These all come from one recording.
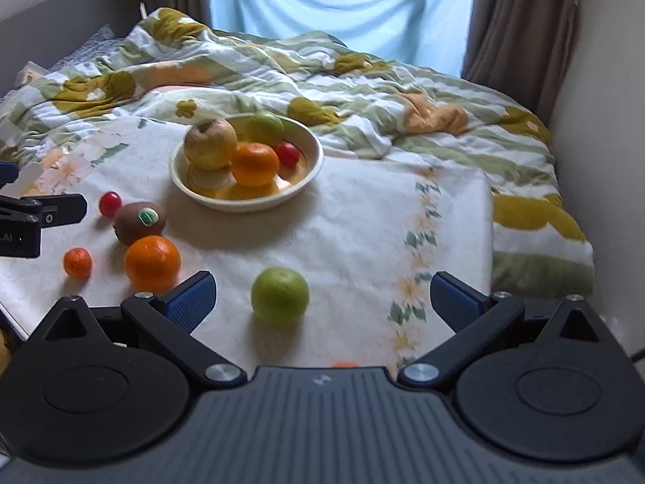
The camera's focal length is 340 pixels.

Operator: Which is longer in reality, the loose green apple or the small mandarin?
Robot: The loose green apple.
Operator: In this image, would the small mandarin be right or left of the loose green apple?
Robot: Left.
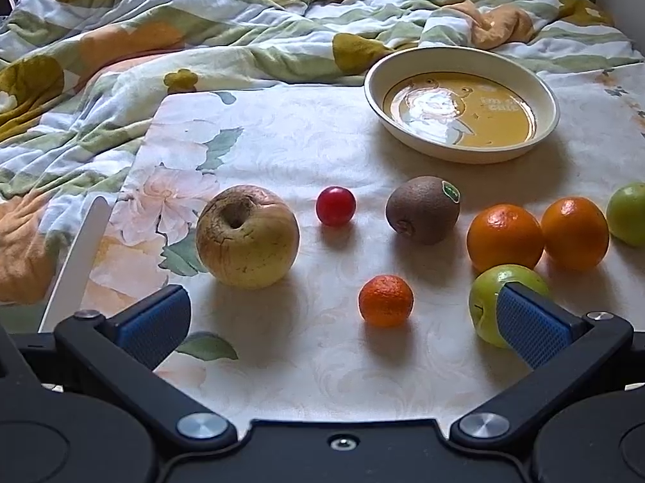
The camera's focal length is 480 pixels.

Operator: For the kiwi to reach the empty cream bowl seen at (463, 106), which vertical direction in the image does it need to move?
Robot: Up.
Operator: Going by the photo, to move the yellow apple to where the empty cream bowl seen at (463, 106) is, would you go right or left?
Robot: Right.
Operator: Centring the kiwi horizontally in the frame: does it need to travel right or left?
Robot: Left.
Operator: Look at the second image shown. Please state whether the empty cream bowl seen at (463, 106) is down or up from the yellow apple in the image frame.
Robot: Up.
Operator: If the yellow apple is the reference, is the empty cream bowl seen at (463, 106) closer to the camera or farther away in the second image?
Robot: Farther.
